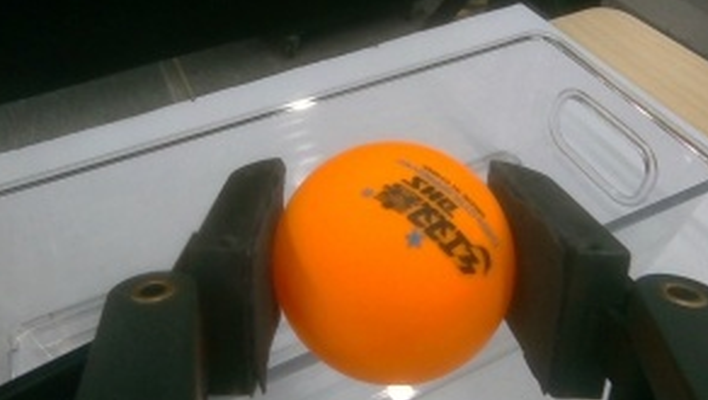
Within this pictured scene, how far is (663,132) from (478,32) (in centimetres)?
19.0

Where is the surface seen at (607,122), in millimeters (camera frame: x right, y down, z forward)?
(105, -33, 221)

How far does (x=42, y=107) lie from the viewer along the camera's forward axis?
4.179 ft

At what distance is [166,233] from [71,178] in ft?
0.160

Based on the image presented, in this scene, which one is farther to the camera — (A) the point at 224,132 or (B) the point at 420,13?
(B) the point at 420,13

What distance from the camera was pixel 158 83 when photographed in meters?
1.345

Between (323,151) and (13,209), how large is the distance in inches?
4.62

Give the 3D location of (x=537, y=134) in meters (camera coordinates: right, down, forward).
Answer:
(0.089, -0.032, 0.260)

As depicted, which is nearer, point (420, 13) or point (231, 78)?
point (231, 78)

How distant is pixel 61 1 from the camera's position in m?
0.893

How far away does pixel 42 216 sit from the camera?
18.4 centimetres

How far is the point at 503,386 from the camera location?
0.207 metres

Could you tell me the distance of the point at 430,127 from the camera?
9.76 inches

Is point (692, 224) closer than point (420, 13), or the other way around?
point (692, 224)

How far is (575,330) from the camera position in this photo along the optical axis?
0.071 m

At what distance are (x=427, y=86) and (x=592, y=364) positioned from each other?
0.548 feet

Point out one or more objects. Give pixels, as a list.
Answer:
- orange ping-pong ball (394, 260)

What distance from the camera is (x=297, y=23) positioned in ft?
3.868
